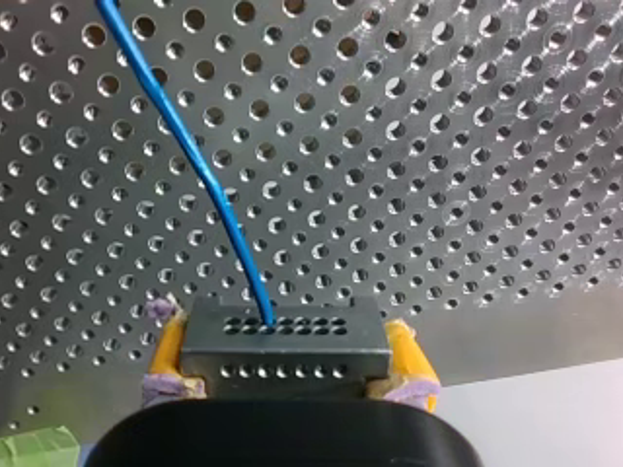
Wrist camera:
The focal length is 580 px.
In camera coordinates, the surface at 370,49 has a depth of 25.0 centimeters.
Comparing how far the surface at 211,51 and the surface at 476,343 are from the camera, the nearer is the surface at 211,51.
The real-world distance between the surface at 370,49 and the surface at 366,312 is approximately 15.0 centimeters.
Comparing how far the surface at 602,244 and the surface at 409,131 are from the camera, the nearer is the surface at 409,131.
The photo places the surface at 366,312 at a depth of 13.5 centimeters.
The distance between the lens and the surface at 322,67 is 25.1 centimeters.
